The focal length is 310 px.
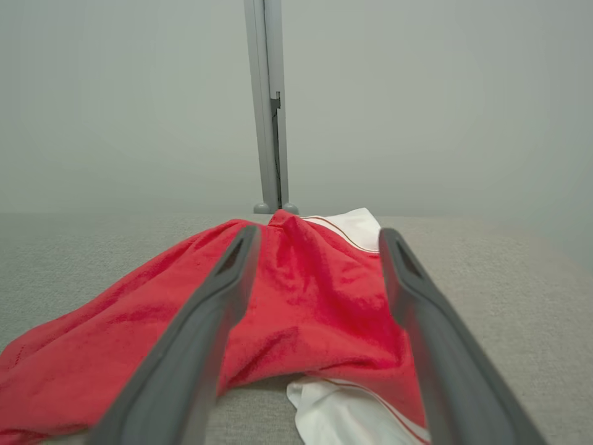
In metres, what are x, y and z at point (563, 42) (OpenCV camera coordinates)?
(0.490, -0.332, 0.495)

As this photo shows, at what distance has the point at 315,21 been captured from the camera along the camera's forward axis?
548 mm

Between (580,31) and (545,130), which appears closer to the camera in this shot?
(580,31)

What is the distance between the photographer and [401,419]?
18.5cm

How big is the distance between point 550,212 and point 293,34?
2.263ft

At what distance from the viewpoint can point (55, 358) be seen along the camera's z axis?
19.9 centimetres

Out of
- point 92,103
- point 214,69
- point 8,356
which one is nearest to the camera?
point 8,356

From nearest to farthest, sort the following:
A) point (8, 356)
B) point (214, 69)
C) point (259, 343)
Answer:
1. point (259, 343)
2. point (8, 356)
3. point (214, 69)

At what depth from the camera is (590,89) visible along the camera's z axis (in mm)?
521

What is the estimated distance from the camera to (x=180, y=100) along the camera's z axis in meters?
0.65

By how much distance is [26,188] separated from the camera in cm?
80.7

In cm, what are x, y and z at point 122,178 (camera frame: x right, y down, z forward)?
(-41.5, -10.7, 75.8)

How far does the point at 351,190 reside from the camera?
0.70 metres

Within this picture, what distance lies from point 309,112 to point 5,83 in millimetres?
669

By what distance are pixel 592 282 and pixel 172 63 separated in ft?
2.48

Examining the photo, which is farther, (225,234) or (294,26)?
(294,26)

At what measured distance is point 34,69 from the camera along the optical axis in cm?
65.8

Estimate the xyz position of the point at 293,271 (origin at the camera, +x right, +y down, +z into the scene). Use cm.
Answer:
(-0.3, 4.6, 29.1)

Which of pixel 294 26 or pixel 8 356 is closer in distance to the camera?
pixel 8 356

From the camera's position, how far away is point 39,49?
63.6 cm

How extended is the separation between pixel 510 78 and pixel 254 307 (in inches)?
24.85

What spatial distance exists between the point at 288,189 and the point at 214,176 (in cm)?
17.6

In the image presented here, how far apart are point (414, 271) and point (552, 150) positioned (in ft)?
2.41
